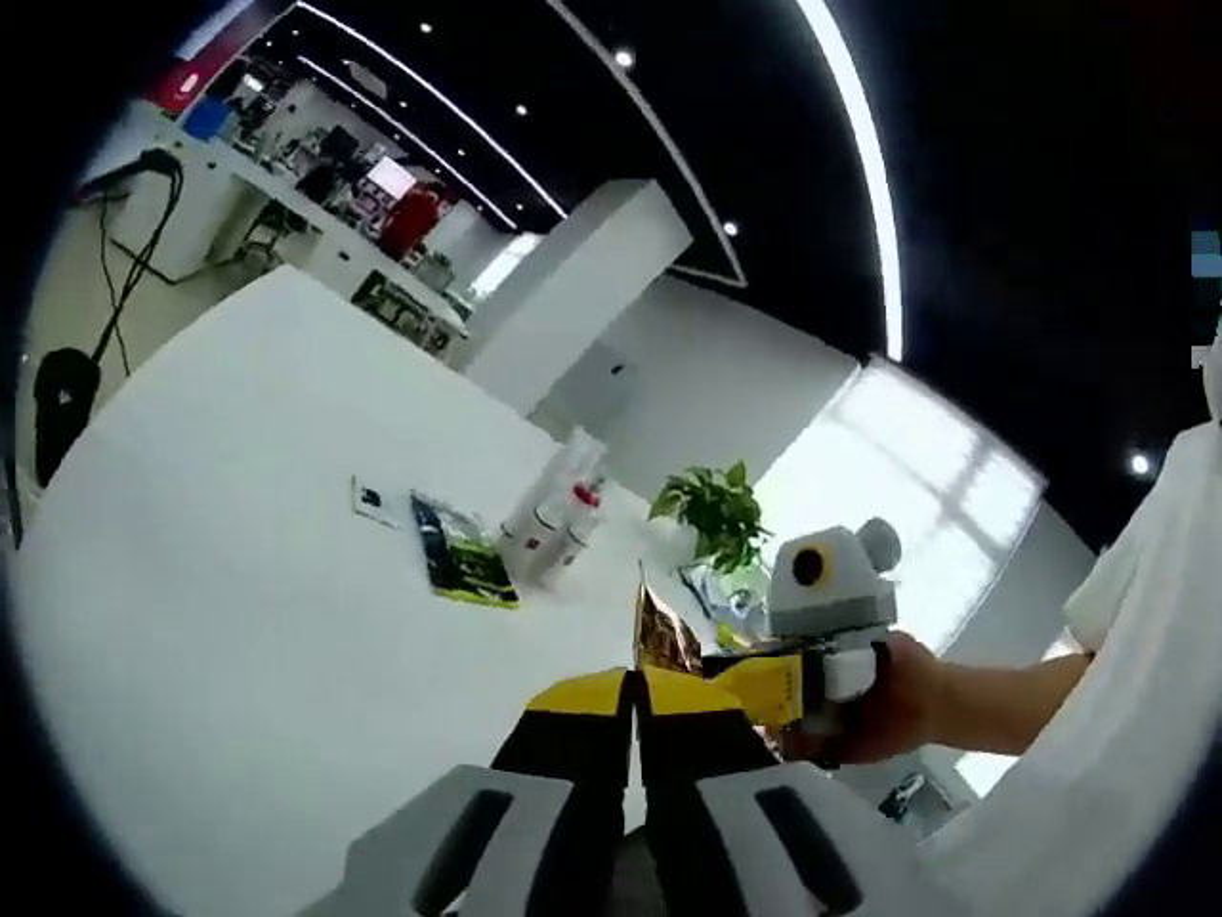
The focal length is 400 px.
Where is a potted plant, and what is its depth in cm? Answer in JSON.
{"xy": [711, 512], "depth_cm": 123.0}
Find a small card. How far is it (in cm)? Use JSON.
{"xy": [373, 503], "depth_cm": 35.5}
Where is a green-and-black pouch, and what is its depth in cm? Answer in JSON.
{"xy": [466, 554], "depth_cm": 42.2}
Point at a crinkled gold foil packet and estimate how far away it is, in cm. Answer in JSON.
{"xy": [659, 629], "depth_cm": 14.7}
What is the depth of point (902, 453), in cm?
230.8
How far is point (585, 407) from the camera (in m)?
3.663
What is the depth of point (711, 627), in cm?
94.3
